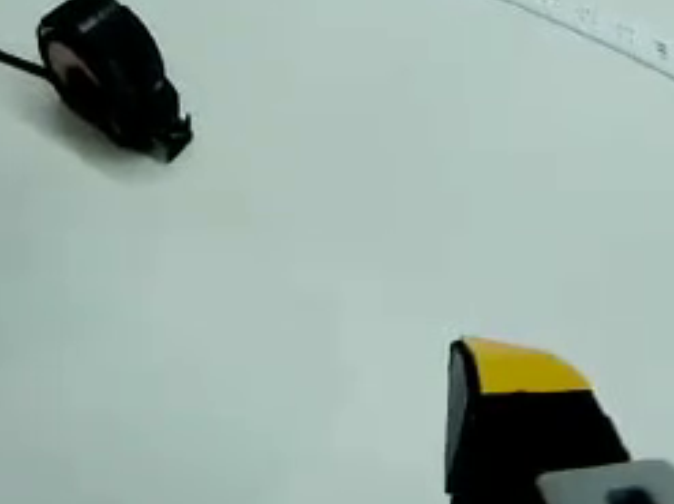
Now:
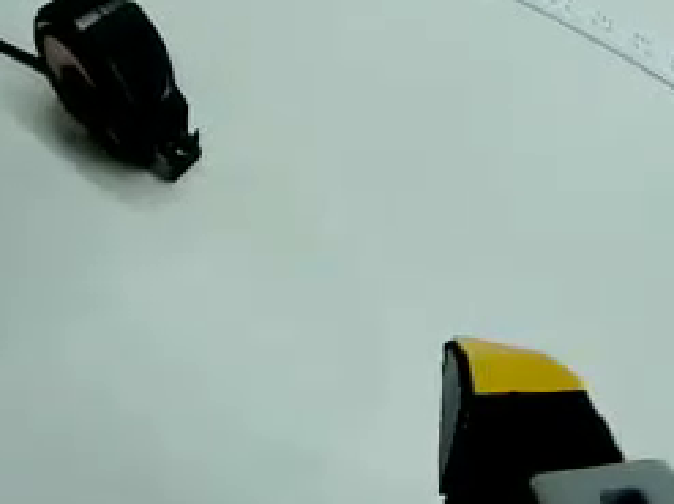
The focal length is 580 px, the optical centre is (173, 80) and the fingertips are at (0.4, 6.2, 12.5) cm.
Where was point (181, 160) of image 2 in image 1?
[175, 143]
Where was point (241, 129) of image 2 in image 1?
[229, 122]
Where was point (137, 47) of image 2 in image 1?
[131, 46]
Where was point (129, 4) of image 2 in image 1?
[122, 7]
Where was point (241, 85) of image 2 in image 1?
[226, 83]
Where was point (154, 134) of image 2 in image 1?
[150, 122]
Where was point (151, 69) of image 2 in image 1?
[144, 65]
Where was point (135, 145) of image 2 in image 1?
[134, 133]
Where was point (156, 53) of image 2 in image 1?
[148, 50]
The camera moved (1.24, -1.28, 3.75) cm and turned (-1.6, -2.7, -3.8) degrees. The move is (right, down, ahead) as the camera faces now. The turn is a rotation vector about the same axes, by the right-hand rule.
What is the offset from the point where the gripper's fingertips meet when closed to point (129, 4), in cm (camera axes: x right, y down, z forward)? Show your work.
Same point in image 1: (122, 7)
Lens distortion: small
Corrected for the turn = (122, 7) rotated by (1.6, 2.7, 3.8) degrees = (155, -12)
Parallax in x = 155 - 129 = 26 px
Pixels from centre = 155 - 173 = -18 px
Depth = (focal length * move right - pixels from centre * move ahead) / parallax = (580 * 1.24 - (-18) * 3.75) / 26 = (719.2 - (-67.5)) / 26 = 786.7 / 26 = 30.3 cm
Right of the camera = (x - centre x) * depth / focal length = (129 - 173) * 30.3 / 580 = -2.3 cm
Down from the camera = (y - centre y) * depth / focal length = (4 - 80) * 30.3 / 580 = -4.0 cm
Offset = (right, down, depth) - fingertips = (-2.3, -4.0, 30.3) - (0.4, 6.2, 12.5) = (-2.7, -10.2, 17.8) cm
Between the fingers? no
